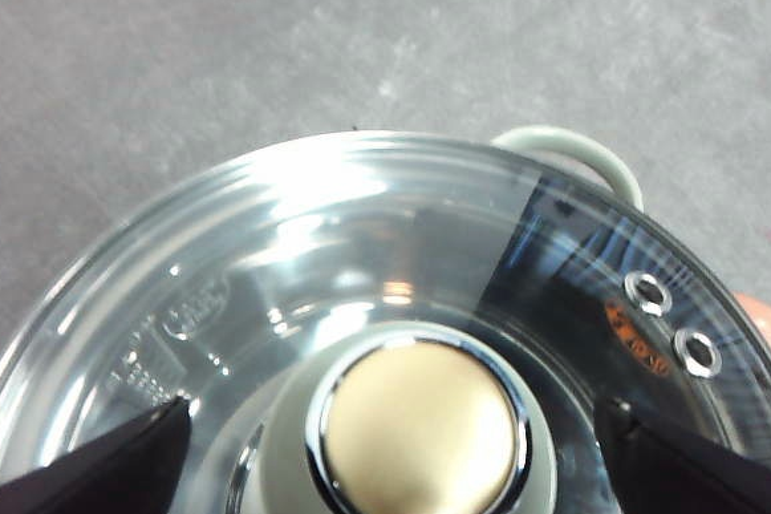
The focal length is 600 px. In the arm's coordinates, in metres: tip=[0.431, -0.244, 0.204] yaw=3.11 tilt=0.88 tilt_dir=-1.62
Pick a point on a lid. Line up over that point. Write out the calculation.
Lid: pixel (308, 242)
Spot straight below the gripper: (392, 412)
Gap right in the image ≈ -0.031 m
Gap up in the image ≈ 0.086 m
Image right, in the arm's axes = (cos(yaw), sin(yaw)) = (cos(3.11), sin(3.11)) = (-1.000, 0.032)
Image up, in the arm's axes = (-sin(yaw), cos(yaw)) = (-0.032, -1.000)
Move = gap right × image right + gap up × image up = -0.031 × (-1.000, 0.032) + 0.086 × (-0.032, -1.000) = (0.028, -0.087) m
Target = tip + move = (0.431, -0.244) + (0.028, -0.087) = (0.459, -0.331) m
Distance to move = √(0.028² + (-0.087)²) = 0.091 m
Lined up before moving (within 0.02 m)? 0.091 ≥ 0.02, so no
